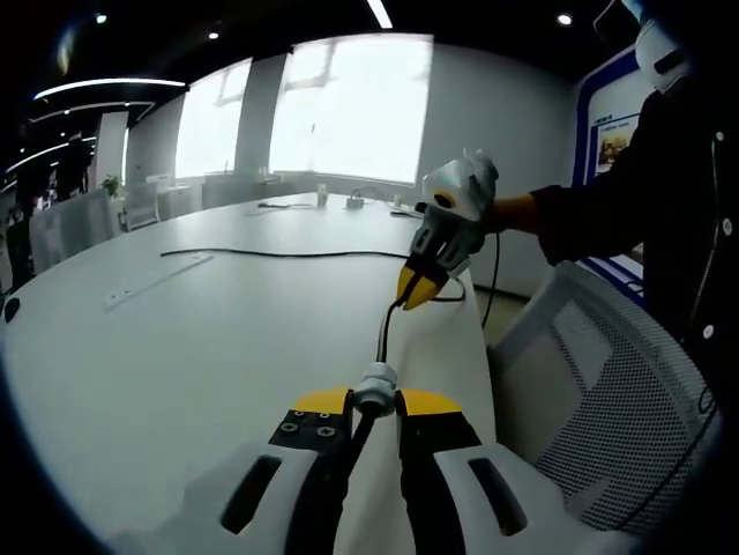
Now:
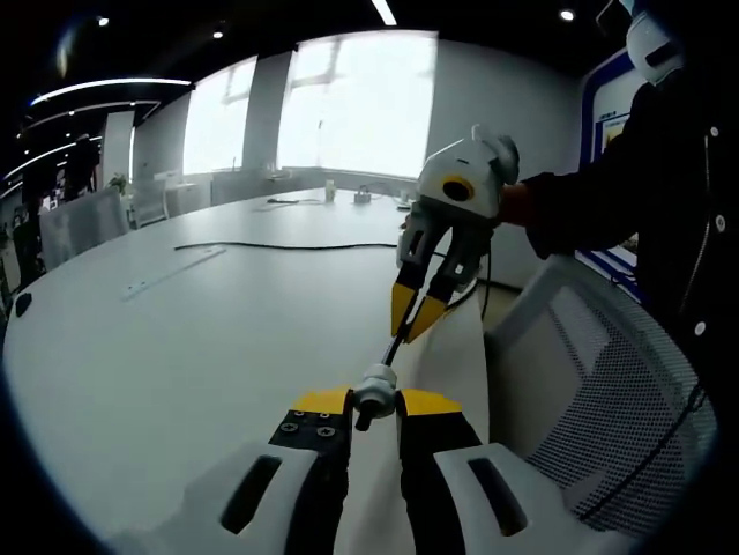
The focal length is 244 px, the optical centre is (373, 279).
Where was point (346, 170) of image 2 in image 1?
[339, 174]
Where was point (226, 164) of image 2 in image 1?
[219, 167]
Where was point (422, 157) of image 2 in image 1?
[415, 162]
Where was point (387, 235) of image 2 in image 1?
[379, 242]
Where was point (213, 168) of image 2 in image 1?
[205, 171]
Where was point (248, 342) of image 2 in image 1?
[238, 356]
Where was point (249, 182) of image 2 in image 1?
[241, 185]
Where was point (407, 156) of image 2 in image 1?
[399, 160]
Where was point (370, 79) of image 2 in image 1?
[364, 83]
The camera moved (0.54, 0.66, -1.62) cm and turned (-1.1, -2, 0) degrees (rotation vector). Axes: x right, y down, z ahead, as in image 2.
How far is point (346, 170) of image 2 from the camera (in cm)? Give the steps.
Match in image 1: (339, 174)
Lens distortion: too large to triangulate
Estimated depth ≈ 237.2 cm
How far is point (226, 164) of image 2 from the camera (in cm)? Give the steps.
Match in image 1: (219, 167)
Lens distortion: too large to triangulate
Estimated depth ≈ 271.1 cm
